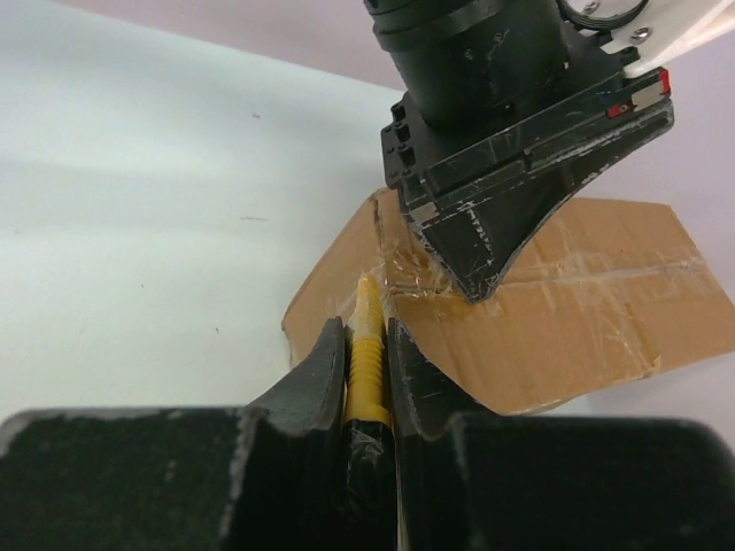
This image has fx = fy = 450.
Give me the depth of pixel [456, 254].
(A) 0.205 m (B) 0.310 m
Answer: (A)
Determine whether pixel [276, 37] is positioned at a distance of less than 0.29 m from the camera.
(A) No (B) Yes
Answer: (A)
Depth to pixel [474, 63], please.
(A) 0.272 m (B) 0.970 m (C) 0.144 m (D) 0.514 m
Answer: (C)
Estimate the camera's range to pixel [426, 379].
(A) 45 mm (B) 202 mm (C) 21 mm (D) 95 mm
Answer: (D)
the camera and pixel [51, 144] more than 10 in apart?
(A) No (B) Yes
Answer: (B)
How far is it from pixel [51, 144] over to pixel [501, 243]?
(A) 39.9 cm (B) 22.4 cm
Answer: (A)
